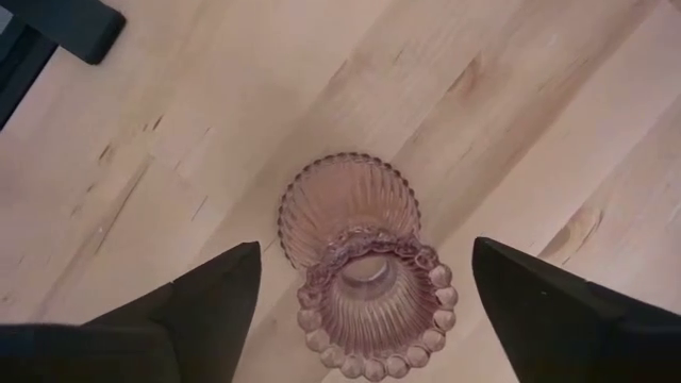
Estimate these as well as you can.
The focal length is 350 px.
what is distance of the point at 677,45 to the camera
6.5 inches.

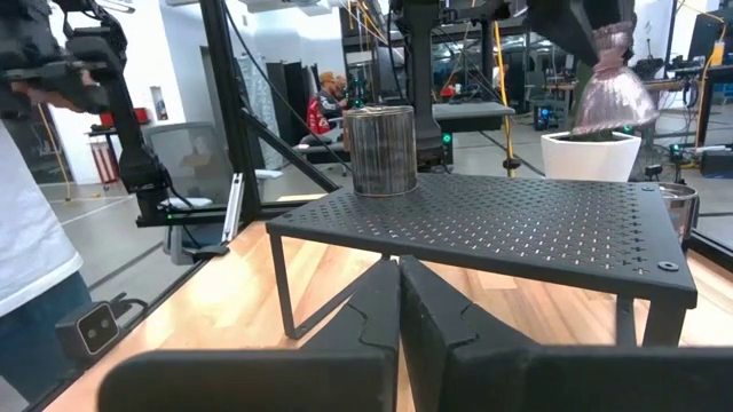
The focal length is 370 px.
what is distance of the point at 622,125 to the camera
13.1 inches.

